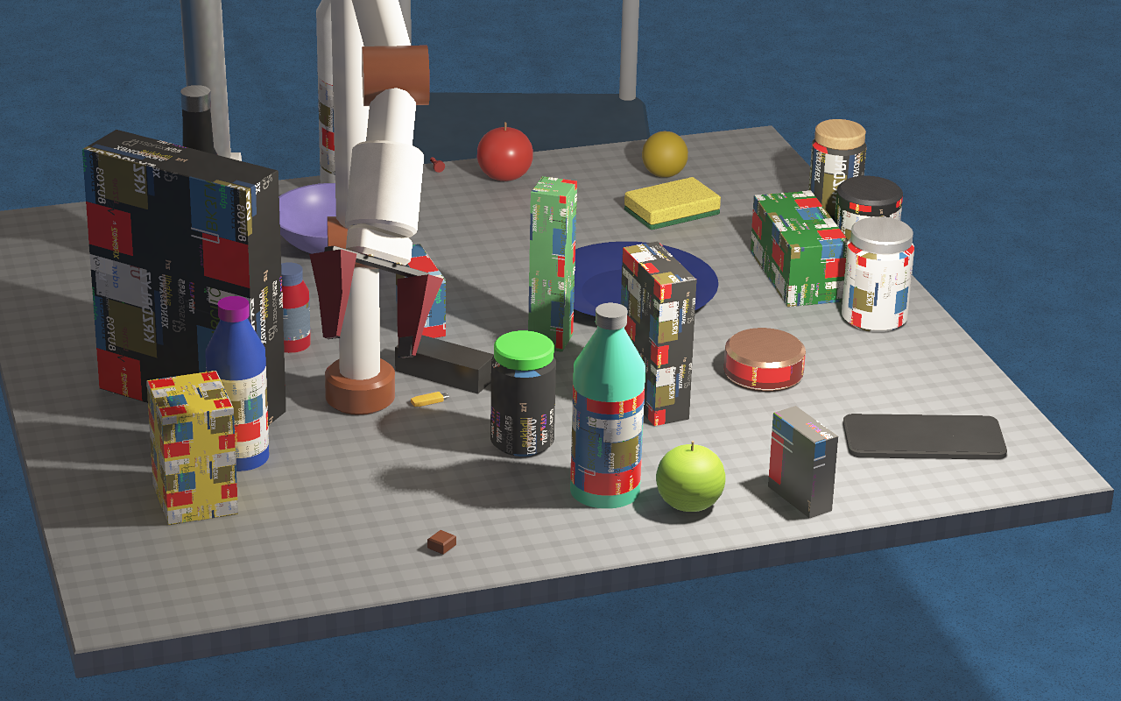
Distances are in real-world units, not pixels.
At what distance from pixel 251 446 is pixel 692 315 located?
18.09 inches

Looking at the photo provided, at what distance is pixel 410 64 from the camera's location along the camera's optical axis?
2364mm

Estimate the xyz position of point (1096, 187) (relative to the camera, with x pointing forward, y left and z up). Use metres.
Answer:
(5.241, -1.078, 0.328)

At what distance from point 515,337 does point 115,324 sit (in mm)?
416

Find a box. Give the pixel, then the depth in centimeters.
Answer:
(179, 258), 258.3 centimeters

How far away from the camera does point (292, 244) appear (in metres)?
2.976

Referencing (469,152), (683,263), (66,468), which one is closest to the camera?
(66,468)

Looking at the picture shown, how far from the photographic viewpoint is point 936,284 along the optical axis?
15.909ft

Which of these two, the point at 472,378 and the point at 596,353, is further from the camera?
the point at 472,378

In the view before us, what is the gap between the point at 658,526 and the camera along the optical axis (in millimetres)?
2506

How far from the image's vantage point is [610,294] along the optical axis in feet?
9.570

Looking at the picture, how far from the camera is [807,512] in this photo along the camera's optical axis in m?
2.522

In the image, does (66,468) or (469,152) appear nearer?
(66,468)

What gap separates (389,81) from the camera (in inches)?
92.99

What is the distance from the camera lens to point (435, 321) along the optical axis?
2817mm

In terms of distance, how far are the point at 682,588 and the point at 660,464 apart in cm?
145.3

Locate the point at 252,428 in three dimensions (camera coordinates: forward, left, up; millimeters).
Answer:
(2560, 302, -77)

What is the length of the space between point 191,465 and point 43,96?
3211 mm
